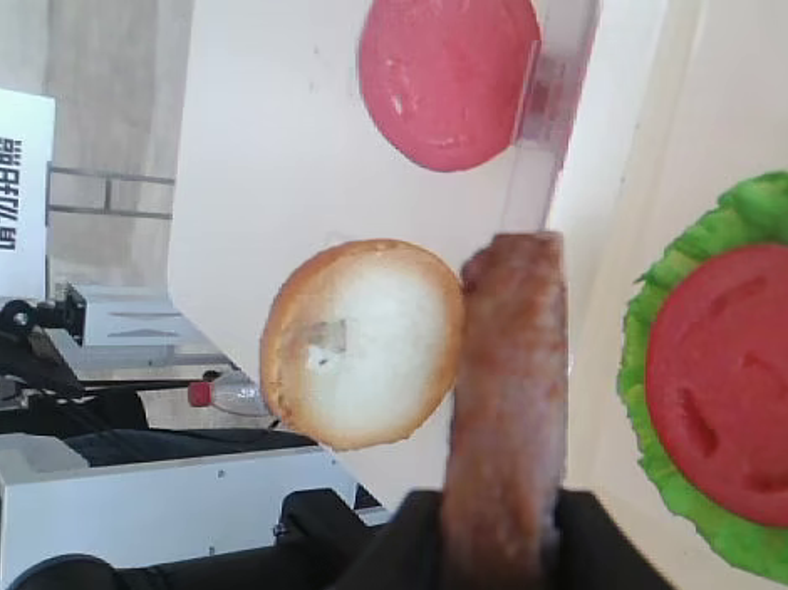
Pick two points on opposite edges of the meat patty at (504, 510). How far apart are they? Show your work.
Physical size ≈ 1.4 cm
Endpoints: (441, 509), (552, 511)
Size in the image = sqrt((552 - 441)^2 + (511 - 509)^2) = 111 px
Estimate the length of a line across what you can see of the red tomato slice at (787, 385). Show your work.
Physical size ≈ 7.8 cm
Endpoints: (787, 247), (787, 525)
Size in the image = 525 - 247 = 278 px
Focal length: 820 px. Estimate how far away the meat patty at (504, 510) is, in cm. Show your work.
Depth = focal length * physical size / size in the image = 820 * 1.4 / 111 = 10.3 cm
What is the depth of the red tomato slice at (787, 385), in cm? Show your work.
Depth = focal length * physical size / size in the image = 820 * 7.8 / 278 = 23.0 cm
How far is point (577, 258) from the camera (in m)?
0.321
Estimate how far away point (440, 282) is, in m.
0.362
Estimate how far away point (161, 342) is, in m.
1.341
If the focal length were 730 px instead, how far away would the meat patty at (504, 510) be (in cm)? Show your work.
Depth = focal length * physical size / size in the image = 730 * 1.4 / 111 = 9.2 cm
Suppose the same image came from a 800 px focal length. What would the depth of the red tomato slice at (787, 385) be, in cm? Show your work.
Depth = focal length * physical size / size in the image = 800 * 7.8 / 278 = 22.4 cm
